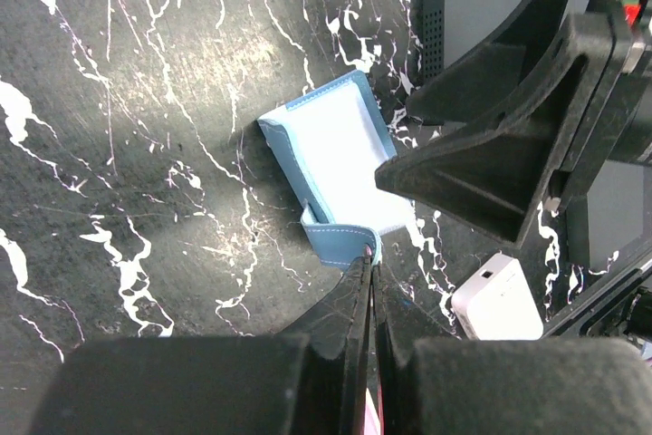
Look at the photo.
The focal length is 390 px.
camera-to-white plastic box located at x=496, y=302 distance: 351 millimetres
